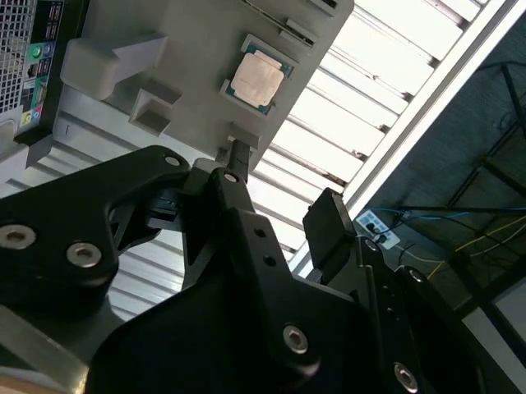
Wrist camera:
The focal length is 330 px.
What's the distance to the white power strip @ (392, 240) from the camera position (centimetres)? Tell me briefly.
From the lens, the white power strip @ (392, 240) is about 143.5 cm away.
